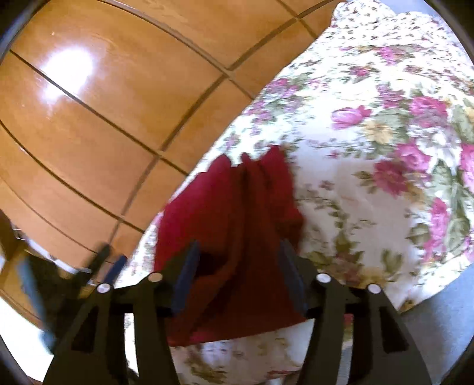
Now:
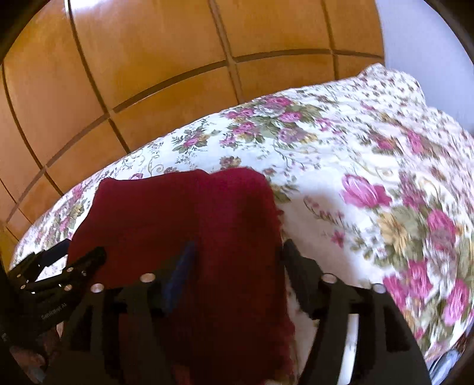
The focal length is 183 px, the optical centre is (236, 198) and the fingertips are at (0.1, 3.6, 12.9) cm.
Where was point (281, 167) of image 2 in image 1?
[290, 130]
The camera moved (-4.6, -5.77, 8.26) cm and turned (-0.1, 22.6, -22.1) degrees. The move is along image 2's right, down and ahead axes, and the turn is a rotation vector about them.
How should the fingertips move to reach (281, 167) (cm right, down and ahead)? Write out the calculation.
In image 1: (290, 130)
Lens distortion: too large to triangulate
Estimated depth: about 23.5 cm
Right of the camera: about 6.0 cm
Down from the camera: about -4.1 cm
Offset = (right, down, depth) - fingertips = (6.0, -4.1, 23.5) - (0.1, 3.6, 12.9) = (5.9, -7.7, 10.6) cm
If I closed now, would that point be between the fingertips? no
